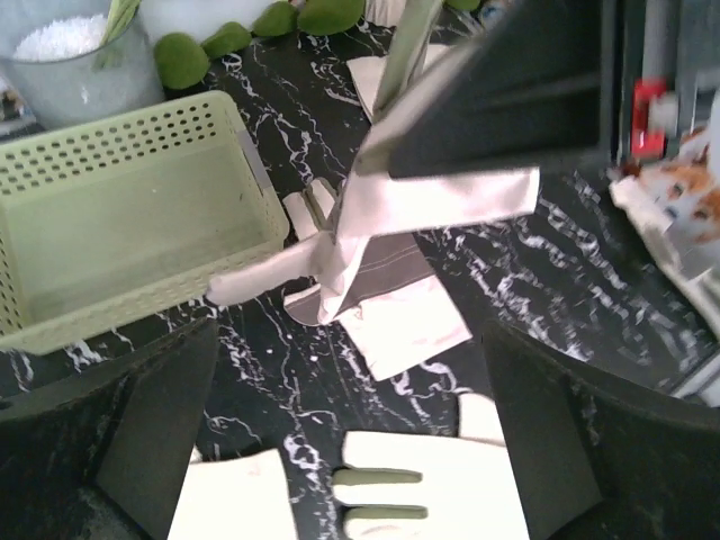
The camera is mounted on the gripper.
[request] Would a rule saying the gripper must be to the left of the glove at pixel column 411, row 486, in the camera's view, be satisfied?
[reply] yes
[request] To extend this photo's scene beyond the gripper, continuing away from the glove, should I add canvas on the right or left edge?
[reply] left
